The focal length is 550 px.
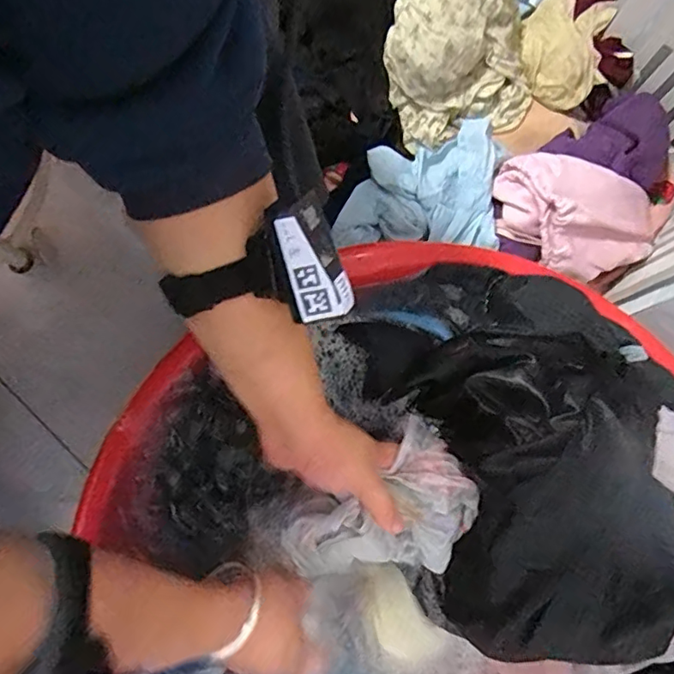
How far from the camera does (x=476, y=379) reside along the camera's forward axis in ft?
1.444

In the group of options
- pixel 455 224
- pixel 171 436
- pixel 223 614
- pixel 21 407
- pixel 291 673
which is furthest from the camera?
pixel 21 407

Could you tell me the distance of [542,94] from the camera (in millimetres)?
630

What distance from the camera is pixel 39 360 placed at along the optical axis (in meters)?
0.685

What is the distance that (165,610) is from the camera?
344mm

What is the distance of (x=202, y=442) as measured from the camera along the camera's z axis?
46.7 centimetres

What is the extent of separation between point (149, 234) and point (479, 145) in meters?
0.405

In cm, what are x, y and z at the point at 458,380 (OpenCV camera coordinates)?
(10.0, 3.6, 45.2)

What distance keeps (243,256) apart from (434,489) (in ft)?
0.754

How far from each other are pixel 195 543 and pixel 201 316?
0.235 meters

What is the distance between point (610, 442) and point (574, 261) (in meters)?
0.263

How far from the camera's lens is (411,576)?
448 millimetres

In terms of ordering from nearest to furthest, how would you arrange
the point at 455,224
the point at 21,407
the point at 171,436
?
the point at 171,436 < the point at 455,224 < the point at 21,407

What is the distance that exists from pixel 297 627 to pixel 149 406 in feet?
0.698

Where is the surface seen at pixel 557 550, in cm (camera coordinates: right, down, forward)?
(14.9, 14.4, 36.9)

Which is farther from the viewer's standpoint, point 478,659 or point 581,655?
point 478,659

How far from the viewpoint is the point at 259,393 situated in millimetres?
350

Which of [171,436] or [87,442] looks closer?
[171,436]

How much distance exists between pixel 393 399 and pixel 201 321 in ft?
0.657

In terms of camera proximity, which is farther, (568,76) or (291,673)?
(568,76)

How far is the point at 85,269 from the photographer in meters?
0.718

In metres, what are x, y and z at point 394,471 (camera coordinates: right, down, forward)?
(0.044, 0.103, 0.423)

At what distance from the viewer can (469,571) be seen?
16.17 inches
